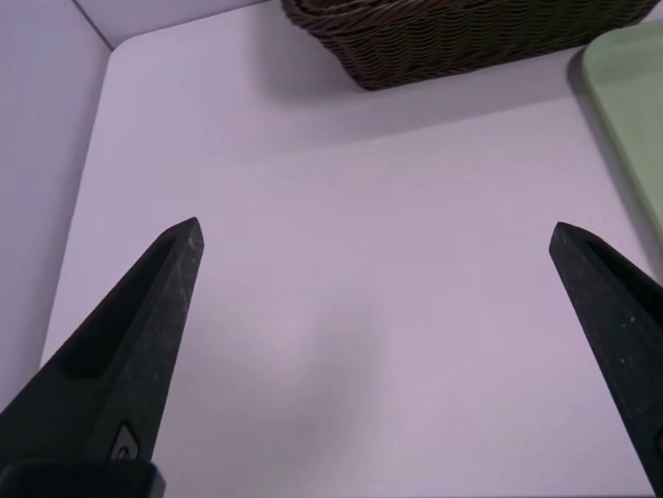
| more distant of the point at (x=12, y=372) / the point at (x=410, y=427) | The point at (x=12, y=372) |
| viewer distance to the point at (x=47, y=231) | 396 mm |
| the point at (x=29, y=124) depth | 393 mm |
| the point at (x=656, y=369) compared to the point at (x=136, y=144), nearer | The point at (x=656, y=369) |
| distance from the point at (x=208, y=259) to the point at (x=656, y=369) | 314 mm |
